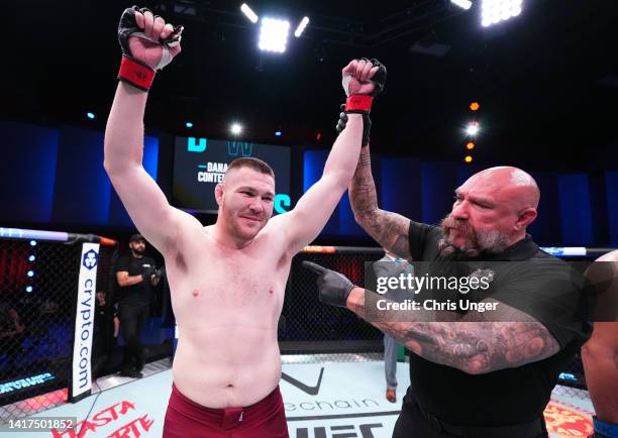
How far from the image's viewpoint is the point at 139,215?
4.55 ft

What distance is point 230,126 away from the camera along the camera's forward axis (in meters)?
9.15

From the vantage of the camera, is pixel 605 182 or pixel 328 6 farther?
pixel 605 182

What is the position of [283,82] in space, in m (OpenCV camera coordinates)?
(-0.66, -3.48, 8.81)

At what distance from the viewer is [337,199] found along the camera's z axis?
1830mm

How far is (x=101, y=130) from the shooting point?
845 centimetres

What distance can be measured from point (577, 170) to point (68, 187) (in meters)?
13.9

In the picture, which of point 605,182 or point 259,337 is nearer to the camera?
point 259,337

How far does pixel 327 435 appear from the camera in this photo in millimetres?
3076

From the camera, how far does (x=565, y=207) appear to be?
10516 mm

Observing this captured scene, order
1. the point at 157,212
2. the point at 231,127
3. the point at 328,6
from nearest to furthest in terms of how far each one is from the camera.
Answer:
the point at 157,212 < the point at 328,6 < the point at 231,127

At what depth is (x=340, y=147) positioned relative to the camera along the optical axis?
181 cm

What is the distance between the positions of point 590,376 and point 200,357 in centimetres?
203

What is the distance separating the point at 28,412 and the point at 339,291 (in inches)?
150

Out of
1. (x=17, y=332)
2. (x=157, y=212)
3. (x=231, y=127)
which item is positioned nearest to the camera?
(x=157, y=212)

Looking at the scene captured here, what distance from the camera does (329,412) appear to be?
11.7 ft

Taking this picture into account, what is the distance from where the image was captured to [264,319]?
1.59 meters

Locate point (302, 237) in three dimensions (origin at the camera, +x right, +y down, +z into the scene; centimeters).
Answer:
(-3, 10, 181)

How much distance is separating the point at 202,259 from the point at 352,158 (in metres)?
0.91

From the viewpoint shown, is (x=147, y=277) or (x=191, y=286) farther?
(x=147, y=277)

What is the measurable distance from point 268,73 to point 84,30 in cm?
383

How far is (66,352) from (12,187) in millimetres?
3976

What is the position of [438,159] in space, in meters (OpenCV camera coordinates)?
(3.86, -1.76, 10.30)
